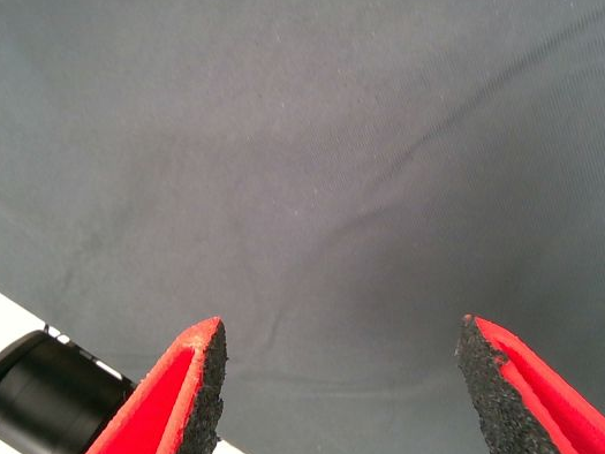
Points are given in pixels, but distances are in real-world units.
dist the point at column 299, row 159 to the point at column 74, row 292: 16 cm
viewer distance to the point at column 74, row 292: 26 cm
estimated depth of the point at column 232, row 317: 24 cm
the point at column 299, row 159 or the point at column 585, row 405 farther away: the point at column 299, row 159
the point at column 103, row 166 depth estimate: 23 cm
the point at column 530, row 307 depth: 20 cm
